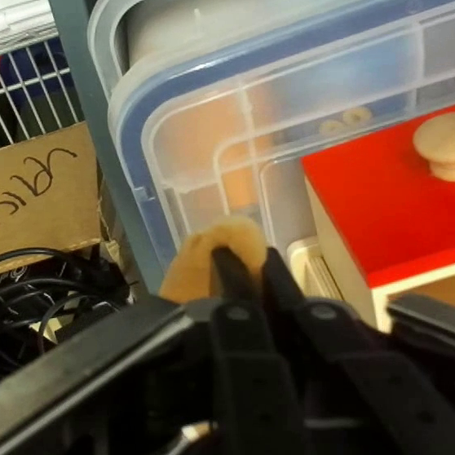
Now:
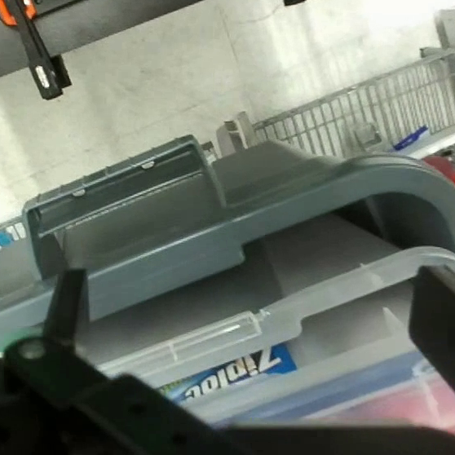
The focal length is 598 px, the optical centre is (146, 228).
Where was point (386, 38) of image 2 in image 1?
out of view
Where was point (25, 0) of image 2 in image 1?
out of view
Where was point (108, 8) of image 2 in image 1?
out of view
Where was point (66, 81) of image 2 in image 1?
out of view
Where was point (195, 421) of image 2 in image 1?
on the gripper
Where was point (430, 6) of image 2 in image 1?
out of view
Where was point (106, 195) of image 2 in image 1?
out of view
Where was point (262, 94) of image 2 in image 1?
out of view
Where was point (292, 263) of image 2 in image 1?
out of view
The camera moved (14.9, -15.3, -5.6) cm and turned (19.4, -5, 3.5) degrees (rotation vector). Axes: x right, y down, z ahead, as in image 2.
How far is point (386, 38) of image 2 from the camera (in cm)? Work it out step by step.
In image 1: out of view, so can't triangulate
Depth by eye ≈ 125.0 cm
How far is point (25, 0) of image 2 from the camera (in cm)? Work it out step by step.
In image 1: out of view, so can't triangulate
Depth by eye ≈ 52.0 cm
